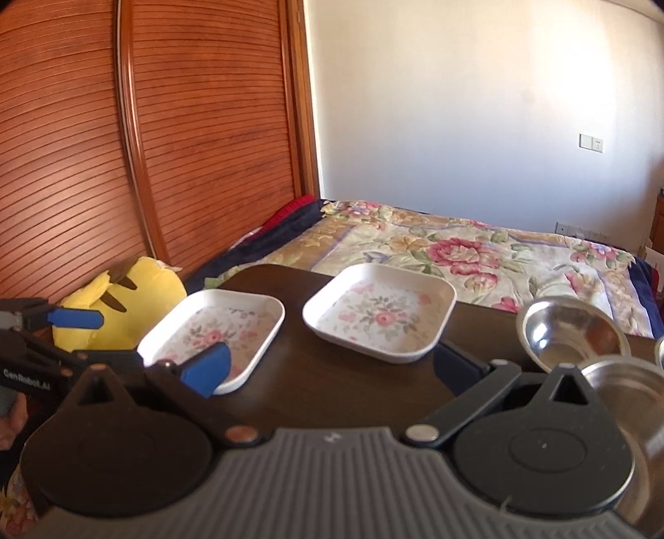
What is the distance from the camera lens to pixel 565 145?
1.37 metres

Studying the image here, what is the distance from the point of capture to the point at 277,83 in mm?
1042

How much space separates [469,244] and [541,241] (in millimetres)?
344

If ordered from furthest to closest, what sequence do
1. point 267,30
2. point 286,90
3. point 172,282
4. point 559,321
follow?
point 286,90 > point 267,30 > point 172,282 > point 559,321

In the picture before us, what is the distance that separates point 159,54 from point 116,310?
0.70 m

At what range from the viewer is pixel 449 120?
169.8 centimetres

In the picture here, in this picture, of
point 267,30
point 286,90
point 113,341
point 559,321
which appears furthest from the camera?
point 286,90

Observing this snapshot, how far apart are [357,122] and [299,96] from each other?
98.2cm

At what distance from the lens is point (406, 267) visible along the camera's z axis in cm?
96.3

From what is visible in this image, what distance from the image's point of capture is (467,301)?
79.8 centimetres

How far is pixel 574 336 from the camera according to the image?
0.805 ft

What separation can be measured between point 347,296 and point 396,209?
44.83 inches

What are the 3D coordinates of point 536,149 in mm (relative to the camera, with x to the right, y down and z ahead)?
(1252, -764, 1489)

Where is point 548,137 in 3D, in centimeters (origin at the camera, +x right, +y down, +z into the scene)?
(131.6, -83.0, 141.3)

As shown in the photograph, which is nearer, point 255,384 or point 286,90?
point 255,384

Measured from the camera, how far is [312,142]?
216.6 centimetres

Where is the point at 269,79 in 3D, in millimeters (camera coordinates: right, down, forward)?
(-250, -743, 999)

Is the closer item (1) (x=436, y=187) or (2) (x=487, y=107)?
(2) (x=487, y=107)

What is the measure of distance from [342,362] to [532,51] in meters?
2.07

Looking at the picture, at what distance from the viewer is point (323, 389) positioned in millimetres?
262

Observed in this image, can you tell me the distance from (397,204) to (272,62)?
140.6 centimetres

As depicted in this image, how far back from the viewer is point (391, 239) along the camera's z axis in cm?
116.1

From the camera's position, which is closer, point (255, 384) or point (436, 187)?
point (255, 384)
